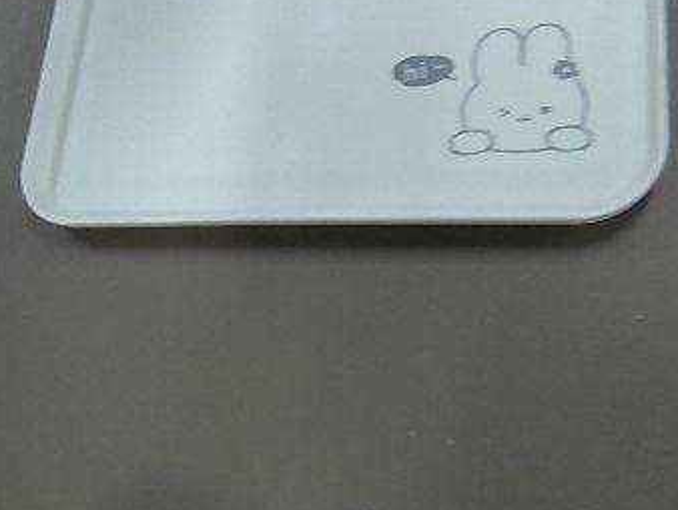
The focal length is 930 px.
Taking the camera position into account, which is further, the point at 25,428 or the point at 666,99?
the point at 25,428

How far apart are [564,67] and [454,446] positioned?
0.171 meters

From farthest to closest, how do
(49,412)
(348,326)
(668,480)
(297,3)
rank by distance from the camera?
(297,3)
(49,412)
(348,326)
(668,480)

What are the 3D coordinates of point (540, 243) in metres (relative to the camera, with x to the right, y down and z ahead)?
(0.083, -0.005, 0.391)

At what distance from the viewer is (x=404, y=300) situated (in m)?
0.399

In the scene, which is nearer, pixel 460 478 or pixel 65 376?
pixel 460 478

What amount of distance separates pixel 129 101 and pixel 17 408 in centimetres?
16.5

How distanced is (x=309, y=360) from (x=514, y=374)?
0.087 meters

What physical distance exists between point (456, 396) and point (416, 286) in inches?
1.99

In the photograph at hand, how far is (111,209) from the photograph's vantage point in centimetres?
45.6

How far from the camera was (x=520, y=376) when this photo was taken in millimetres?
375

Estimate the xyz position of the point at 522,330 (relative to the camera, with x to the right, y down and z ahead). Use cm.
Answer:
(7.4, 3.1, 38.1)

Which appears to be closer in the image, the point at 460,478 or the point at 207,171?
the point at 460,478

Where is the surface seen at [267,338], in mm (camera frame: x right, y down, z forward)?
(-32, 37, 411)

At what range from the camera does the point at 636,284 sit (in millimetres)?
375

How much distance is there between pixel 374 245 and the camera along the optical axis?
0.412 meters

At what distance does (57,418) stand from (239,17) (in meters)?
0.219

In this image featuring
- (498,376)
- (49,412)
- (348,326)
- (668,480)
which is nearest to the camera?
(668,480)

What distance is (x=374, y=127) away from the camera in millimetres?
429

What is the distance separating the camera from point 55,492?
1.365ft

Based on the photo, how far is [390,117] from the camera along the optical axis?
428mm

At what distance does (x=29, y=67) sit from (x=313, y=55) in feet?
0.551

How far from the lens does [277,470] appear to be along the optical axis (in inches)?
15.36
